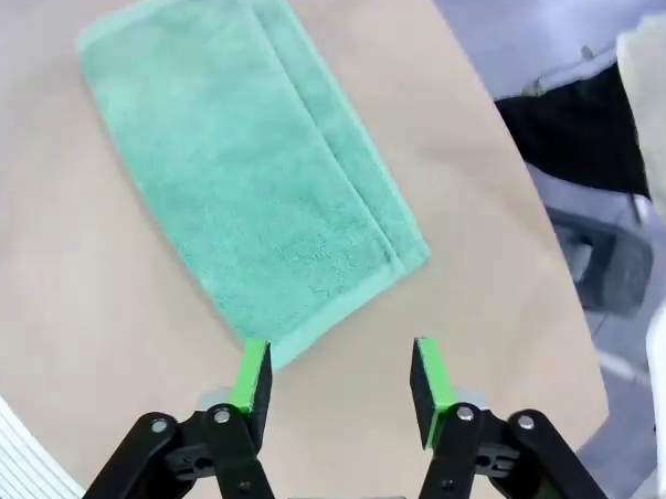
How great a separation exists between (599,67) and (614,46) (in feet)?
0.732

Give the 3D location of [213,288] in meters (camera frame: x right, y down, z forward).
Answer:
(-0.102, 0.033, 0.330)

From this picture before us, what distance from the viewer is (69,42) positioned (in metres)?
0.274

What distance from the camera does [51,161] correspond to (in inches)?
11.30

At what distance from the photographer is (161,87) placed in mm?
300

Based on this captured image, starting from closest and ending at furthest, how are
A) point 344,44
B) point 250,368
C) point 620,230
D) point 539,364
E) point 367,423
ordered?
1. point 250,368
2. point 344,44
3. point 367,423
4. point 539,364
5. point 620,230

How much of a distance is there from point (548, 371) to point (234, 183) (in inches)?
16.00

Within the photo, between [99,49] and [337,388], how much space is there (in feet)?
1.265

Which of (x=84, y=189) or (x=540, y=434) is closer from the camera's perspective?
(x=540, y=434)

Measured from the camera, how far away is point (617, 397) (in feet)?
5.354

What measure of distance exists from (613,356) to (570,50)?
4.736 ft

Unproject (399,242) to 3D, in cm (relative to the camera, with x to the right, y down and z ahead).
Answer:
(6.0, -0.7, 35.7)

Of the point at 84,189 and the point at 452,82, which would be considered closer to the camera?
the point at 84,189

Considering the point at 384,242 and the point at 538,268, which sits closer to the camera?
the point at 384,242

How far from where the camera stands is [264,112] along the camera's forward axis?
0.320 meters

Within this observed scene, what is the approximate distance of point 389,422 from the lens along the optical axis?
0.380 meters

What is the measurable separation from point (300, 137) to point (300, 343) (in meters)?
0.181

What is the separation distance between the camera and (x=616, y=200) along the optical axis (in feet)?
4.868

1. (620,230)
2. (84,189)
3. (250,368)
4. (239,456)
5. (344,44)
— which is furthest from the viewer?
(620,230)

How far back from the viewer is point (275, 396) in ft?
1.158

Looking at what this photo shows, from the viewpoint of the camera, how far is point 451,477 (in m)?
0.077

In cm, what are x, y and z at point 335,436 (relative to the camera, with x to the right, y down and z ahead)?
(0.3, 18.7, 37.0)

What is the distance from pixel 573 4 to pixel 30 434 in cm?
221.6
